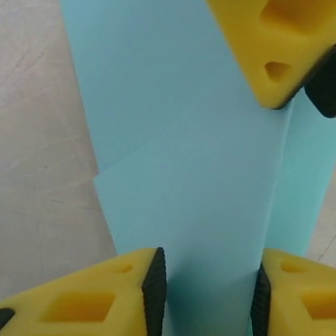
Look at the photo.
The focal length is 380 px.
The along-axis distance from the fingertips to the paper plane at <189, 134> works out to 3 cm.
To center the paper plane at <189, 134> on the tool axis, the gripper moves 0 cm to the left and 2 cm up.
